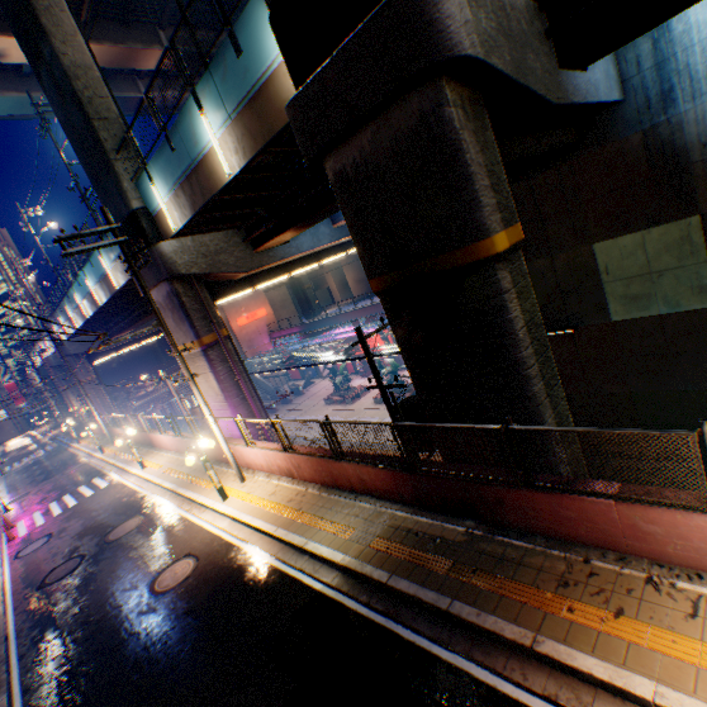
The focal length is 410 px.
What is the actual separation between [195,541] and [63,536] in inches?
353

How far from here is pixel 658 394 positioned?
15.2 meters

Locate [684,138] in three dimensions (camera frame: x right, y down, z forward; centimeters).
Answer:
(973, -630, 1194)

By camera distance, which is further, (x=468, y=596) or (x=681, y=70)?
(x=681, y=70)

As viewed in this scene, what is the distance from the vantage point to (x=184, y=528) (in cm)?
1327

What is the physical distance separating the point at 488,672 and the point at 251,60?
13.2m

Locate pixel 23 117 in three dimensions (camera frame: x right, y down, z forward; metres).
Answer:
(-24.70, -17.62, 30.61)

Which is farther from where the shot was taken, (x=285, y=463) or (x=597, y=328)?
(x=597, y=328)

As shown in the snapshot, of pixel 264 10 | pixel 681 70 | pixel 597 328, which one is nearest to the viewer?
pixel 264 10

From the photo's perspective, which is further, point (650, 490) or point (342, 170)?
point (342, 170)

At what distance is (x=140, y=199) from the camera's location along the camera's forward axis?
1685 cm

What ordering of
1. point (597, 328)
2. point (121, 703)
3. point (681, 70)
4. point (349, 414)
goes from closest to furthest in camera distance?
point (121, 703) → point (681, 70) → point (597, 328) → point (349, 414)

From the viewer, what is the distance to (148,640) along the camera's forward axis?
349 inches

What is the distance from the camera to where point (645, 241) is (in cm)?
1356

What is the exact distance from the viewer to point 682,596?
531 centimetres

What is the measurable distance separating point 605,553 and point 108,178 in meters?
20.3

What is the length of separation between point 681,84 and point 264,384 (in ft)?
153

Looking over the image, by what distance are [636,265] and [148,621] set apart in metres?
17.9

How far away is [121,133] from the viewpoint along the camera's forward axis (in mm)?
16644

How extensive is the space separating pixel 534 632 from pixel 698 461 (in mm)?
3164

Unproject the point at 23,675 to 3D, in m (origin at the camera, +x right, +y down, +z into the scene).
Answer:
(-7.69, 7.52, 9.40)

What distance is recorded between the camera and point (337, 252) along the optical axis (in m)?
24.6

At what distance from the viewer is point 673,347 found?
46.9ft
